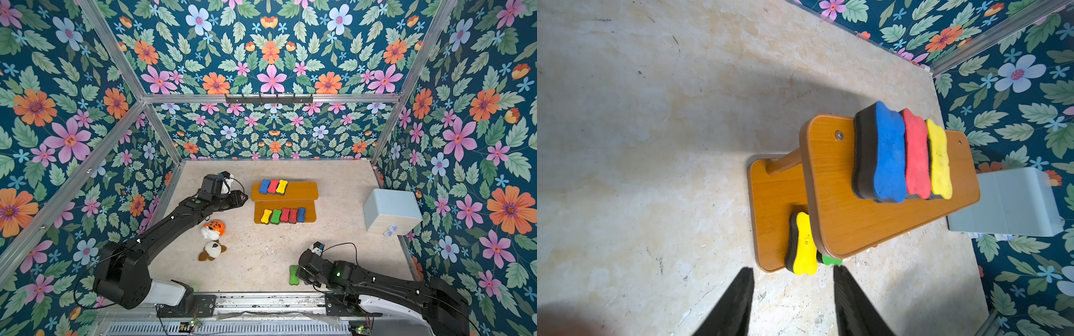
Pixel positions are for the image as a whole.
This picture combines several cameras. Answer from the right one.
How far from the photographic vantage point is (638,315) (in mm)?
175

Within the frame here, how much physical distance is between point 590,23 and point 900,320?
23.72 inches

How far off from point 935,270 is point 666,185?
570 millimetres

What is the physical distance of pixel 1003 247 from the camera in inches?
21.72

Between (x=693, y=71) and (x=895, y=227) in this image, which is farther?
(x=693, y=71)

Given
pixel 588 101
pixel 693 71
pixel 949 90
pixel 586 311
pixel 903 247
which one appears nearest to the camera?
pixel 586 311

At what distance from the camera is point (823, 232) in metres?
0.122

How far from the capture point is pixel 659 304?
184 mm

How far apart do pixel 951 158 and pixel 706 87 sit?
0.336 metres

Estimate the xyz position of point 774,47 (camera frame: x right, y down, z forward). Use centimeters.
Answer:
(-3.8, -19.2, 31.6)

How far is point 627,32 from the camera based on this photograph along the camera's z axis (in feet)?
0.700

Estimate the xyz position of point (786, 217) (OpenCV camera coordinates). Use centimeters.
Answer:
(-1.5, 6.4, 26.0)

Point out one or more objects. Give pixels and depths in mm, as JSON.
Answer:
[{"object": "orange-brown shelf", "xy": [845, 215], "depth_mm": 134}]

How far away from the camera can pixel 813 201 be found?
4.96 inches

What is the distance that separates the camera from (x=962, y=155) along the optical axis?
0.871ft

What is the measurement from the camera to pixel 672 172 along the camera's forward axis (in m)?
0.210

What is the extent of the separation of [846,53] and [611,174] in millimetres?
448

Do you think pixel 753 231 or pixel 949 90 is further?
pixel 949 90
